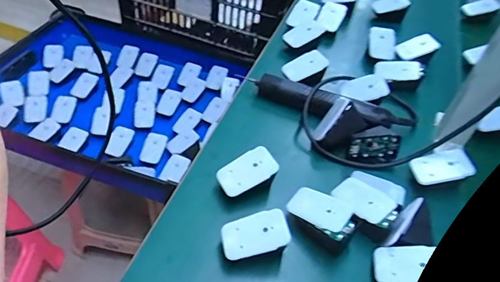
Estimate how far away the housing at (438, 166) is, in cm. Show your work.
Edge pixels: (411, 172), (471, 161)
True size ≈ 7.8 cm
Size in pixels = √((471 − 411)² + (172 − 161)²) = 61 px
Focal length ≈ 390 px
Distance = focal length × true size / size in pixels = 390 × 7.8 / 61 = 49.9 cm
